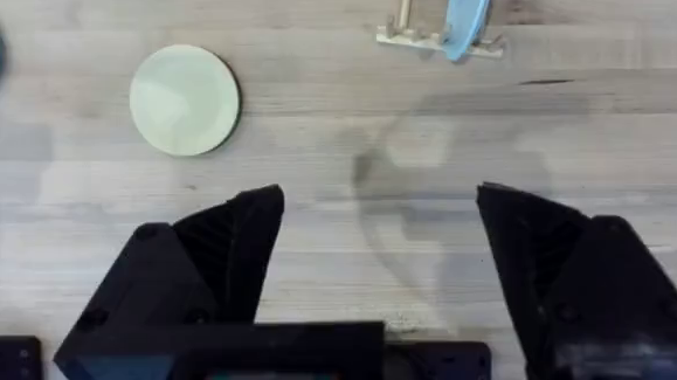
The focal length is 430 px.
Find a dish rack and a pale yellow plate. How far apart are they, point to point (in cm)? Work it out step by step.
Dish rack: pixel (421, 6), depth: about 43.6 cm
Pale yellow plate: pixel (185, 98), depth: about 45.2 cm
Gap across the image: about 26.5 cm
Depth gap = 45.2 - 43.6 = 1.6 cm
Total distance = sqrt(gap across the image^2 + depth gap^2) = sqrt(26.5^2 + 1.6^2) = 26.5 cm
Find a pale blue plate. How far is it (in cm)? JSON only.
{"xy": [472, 6], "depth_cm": 34.1}
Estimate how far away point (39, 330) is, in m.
0.478
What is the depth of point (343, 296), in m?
0.464
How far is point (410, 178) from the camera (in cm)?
45.2
